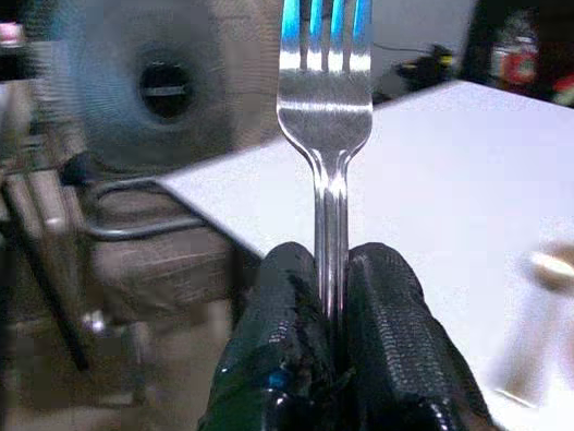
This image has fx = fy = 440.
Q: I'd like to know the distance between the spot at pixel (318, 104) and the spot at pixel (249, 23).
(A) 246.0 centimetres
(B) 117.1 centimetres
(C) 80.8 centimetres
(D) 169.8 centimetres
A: C
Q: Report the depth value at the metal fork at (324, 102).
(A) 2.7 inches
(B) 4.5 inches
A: B
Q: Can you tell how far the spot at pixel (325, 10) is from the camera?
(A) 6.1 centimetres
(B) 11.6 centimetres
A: B
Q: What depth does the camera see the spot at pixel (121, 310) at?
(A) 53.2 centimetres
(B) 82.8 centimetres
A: B
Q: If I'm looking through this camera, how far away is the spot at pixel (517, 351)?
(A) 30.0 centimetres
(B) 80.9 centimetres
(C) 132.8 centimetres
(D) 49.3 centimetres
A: A
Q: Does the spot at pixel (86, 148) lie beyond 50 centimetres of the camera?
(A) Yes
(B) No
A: A
